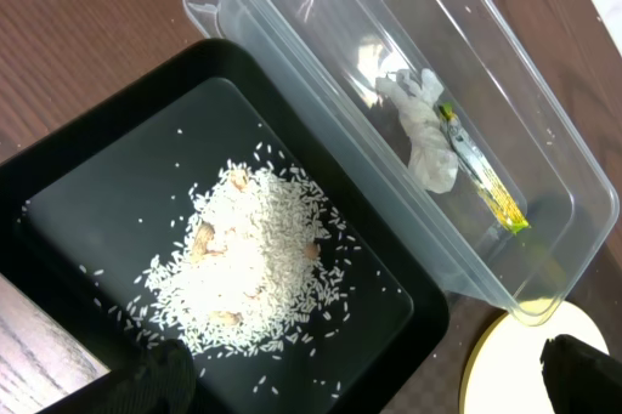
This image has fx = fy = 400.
**Left or right: which way must the jaws travel to line up with the black tray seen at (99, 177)?**
Left

**Give the along-axis distance from the fingertip plane to the black tray. In centimeters, please.**
17.1 centimetres

